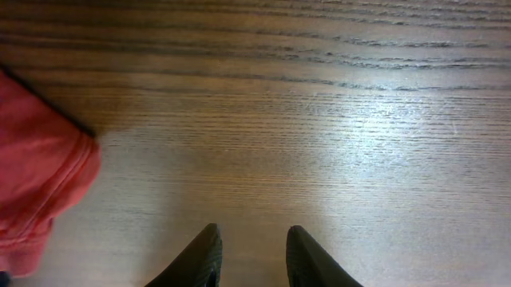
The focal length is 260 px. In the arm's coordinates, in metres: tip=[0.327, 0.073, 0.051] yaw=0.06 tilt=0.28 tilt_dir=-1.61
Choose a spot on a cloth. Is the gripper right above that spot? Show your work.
Cloth: pixel (50, 160)
Where the gripper would land: (256, 134)
Gap right in the image ~ -0.109 m
Gap up in the image ~ -0.007 m
Image right, in the arm's axes = (cos(yaw), sin(yaw)) = (cos(0.06), sin(0.06)) = (0.998, 0.060)
Image up, in the arm's axes = (-sin(yaw), cos(yaw)) = (-0.060, 0.998)
Move = gap right * image right + gap up * image up = -0.109 * (0.998, 0.060) + (-0.007) * (-0.060, 0.998) = (-0.108, -0.014) m
New position = tip + move = (0.327, 0.073) + (-0.108, -0.014) = (0.219, 0.059) m
Length of the move = sqrt((-0.108)**2 + (-0.014)**2) = 0.109 m
Lined up (within 0.02 m)? 0.109 >= 0.02, so no
